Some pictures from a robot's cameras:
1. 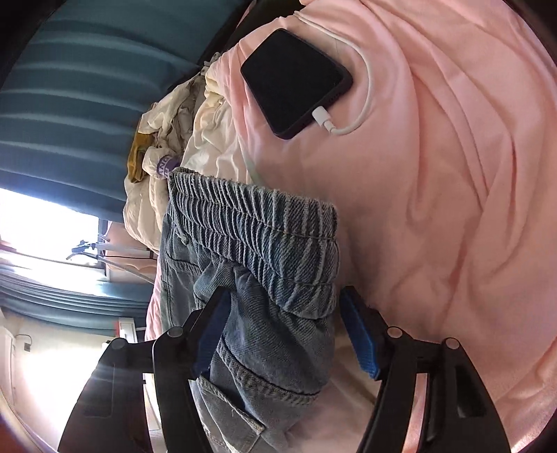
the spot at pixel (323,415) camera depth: 109 millimeters.
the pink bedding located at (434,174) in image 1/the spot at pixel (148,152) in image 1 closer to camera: The pink bedding located at (434,174) in image 1.
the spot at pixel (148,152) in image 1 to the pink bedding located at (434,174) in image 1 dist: 895 millimeters.
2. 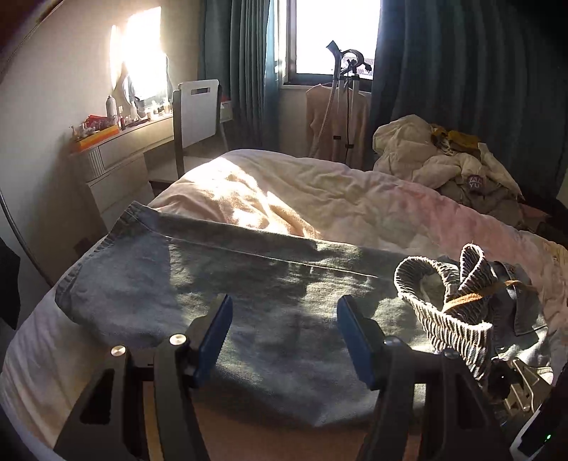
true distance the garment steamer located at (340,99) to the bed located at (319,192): 958 millimeters.
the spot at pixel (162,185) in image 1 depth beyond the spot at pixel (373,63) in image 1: 669 millimeters.
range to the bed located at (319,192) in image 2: 406 millimeters.
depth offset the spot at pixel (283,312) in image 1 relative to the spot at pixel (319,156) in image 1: -34 millimeters.
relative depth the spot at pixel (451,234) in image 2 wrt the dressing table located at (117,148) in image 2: -384 millimeters.
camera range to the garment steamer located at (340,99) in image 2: 1003 millimeters.
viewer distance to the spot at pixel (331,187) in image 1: 123 millimeters.
